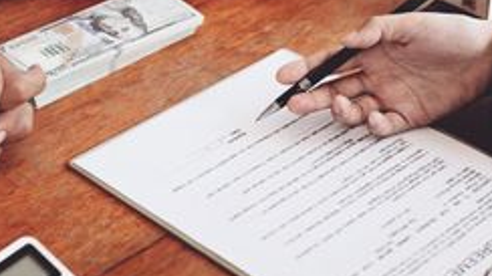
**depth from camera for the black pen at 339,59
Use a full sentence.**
In camera coordinates, the black pen at 339,59 has a depth of 1206 mm.

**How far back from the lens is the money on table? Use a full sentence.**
The depth of the money on table is 1268 mm.

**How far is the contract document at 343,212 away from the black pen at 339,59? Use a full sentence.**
Measured point to point, the contract document at 343,212 and the black pen at 339,59 are 142 mm apart.

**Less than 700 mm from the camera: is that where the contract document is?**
No

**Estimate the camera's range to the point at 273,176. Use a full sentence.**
Seen from the camera, the point at 273,176 lies at a depth of 1141 mm.

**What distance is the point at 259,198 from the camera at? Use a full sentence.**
From where the picture was taken, the point at 259,198 is about 1123 mm away.

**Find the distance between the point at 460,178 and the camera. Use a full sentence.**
The point at 460,178 has a depth from the camera of 1135 mm.

